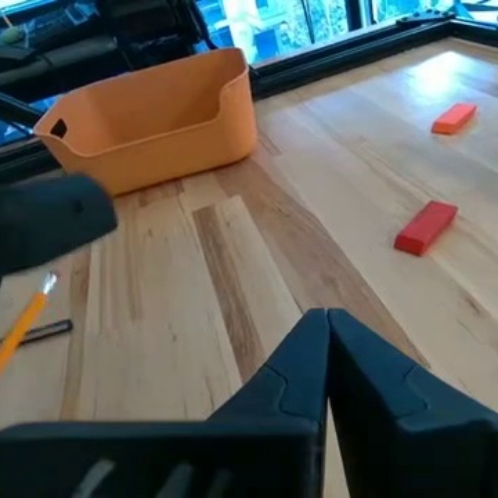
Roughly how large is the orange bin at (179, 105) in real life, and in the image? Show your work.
Physical size ≈ 18.1 cm
Edge pixels: (53, 153), (250, 98)
Size in the image = √((250 − 53)² + (153 − 98)²) = 205 px
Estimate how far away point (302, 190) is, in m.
0.374
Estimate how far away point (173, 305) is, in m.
0.294
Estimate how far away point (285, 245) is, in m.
0.319
